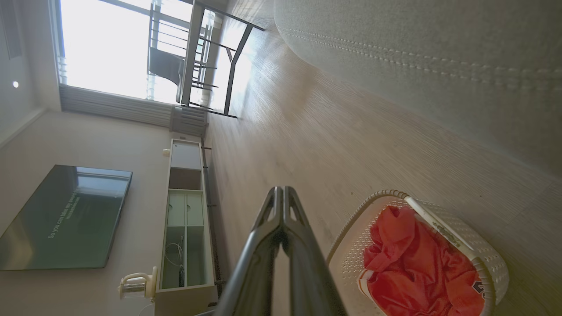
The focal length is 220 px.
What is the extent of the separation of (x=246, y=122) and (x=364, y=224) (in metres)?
1.378

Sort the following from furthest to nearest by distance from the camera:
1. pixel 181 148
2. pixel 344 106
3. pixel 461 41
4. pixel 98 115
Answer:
1. pixel 98 115
2. pixel 181 148
3. pixel 344 106
4. pixel 461 41

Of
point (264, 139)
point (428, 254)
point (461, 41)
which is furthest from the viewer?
point (264, 139)

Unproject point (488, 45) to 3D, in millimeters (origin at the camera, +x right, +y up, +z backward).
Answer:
(122, 65, -121)

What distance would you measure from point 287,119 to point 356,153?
1.612ft

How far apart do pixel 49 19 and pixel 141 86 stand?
1.282 meters

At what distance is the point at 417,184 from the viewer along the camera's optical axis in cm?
46.3

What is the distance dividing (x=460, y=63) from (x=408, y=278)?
0.371 metres

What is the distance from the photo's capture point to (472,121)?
0.165 metres

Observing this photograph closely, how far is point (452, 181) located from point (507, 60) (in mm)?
365

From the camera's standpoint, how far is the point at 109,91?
10.946 ft

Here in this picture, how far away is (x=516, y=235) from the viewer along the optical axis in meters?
0.315

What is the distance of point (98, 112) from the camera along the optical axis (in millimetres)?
3292

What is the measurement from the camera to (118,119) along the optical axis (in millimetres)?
3428

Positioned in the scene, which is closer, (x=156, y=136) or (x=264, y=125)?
(x=264, y=125)

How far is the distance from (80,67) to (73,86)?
0.302m

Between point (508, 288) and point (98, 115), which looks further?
point (98, 115)

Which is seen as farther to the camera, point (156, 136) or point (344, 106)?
point (156, 136)

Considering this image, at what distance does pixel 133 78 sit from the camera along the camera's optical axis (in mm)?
3361

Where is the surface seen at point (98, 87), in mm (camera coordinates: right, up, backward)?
(-2803, 1063, -3267)

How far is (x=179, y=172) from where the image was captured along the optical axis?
2312 mm

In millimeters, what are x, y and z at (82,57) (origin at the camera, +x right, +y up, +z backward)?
(-2881, 1438, -3045)

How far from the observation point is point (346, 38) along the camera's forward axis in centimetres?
22.9
